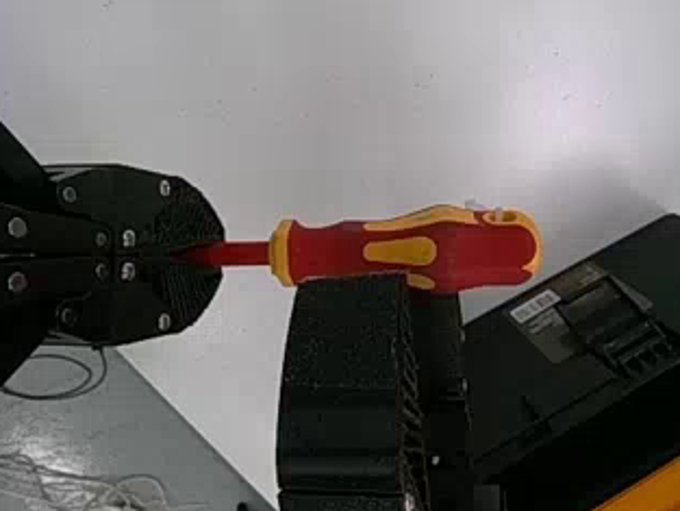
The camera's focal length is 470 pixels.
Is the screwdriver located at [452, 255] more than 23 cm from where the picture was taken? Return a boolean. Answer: false
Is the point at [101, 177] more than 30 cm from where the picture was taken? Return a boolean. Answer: false
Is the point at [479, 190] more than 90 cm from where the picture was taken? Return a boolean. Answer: false
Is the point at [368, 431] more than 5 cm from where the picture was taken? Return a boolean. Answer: true
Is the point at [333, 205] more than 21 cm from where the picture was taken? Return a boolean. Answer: true
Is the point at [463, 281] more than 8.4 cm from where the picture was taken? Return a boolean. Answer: true
